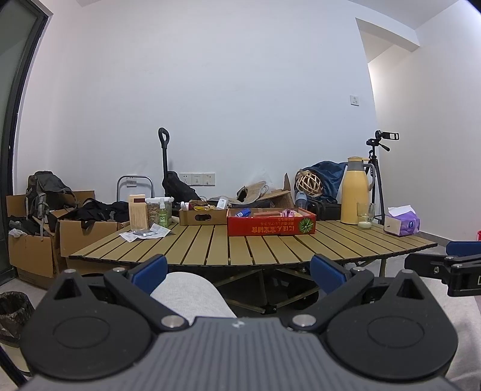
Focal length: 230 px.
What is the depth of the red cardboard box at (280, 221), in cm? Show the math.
Actual size ≈ 32.1 cm
Opposite edges: (227, 222), (315, 221)
Size in pixels = √((315 - 227)² + (222 - 221)²) = 88 px
Distance from the camera = focal length × actual size / size in pixels = 230 × 32.1 / 88 = 83.9 cm
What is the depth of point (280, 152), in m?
1.590
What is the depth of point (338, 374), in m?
0.036
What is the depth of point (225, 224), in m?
0.990
